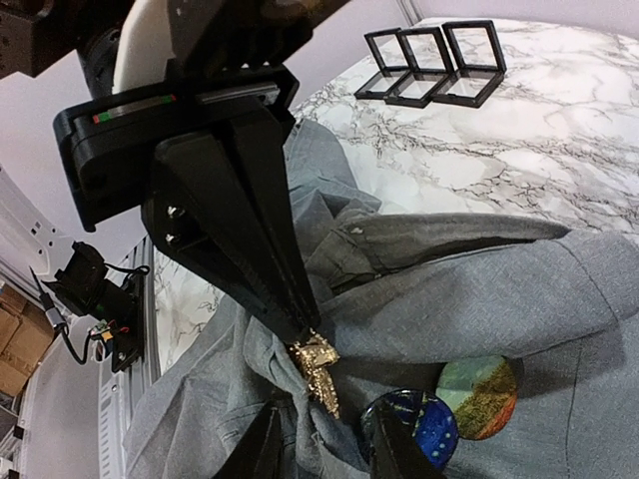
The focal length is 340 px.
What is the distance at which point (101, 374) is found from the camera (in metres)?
0.413

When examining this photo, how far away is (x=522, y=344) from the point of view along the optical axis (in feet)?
0.332

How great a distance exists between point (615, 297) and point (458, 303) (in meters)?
0.060

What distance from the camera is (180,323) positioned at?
0.359 meters

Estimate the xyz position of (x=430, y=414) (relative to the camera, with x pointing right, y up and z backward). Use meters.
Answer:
(0.046, -0.073, -0.124)

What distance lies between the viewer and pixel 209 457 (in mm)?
211

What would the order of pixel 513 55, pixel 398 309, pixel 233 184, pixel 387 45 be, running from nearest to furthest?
1. pixel 233 184
2. pixel 398 309
3. pixel 513 55
4. pixel 387 45

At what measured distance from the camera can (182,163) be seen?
9.6 centimetres

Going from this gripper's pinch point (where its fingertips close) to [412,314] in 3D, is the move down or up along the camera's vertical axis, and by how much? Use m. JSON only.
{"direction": "up", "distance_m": 0.024}

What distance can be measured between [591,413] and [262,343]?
0.543ft

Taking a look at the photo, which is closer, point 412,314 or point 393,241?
point 412,314

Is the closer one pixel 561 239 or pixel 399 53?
pixel 561 239

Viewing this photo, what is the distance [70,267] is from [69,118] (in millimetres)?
386

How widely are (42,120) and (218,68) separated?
615 mm

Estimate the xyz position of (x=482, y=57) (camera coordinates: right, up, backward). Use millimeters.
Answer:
(223, 249, -388)

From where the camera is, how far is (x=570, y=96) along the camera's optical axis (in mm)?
262

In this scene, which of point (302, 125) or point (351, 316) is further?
point (302, 125)

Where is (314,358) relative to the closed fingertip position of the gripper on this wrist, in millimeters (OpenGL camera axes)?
(-4, 12, -18)

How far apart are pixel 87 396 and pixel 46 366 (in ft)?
1.052

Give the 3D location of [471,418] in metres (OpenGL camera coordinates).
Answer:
(0.067, -0.081, -0.127)

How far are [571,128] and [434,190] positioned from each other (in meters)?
0.148

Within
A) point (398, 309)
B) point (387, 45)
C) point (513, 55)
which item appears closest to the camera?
point (398, 309)

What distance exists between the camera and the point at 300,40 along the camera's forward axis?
81 mm

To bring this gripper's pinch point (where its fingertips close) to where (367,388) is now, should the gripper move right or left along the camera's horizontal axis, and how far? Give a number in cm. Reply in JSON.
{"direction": "right", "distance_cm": 1.9}

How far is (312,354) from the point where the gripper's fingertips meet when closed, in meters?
0.023

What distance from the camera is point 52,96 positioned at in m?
0.432

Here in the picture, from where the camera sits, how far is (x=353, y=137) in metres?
0.415
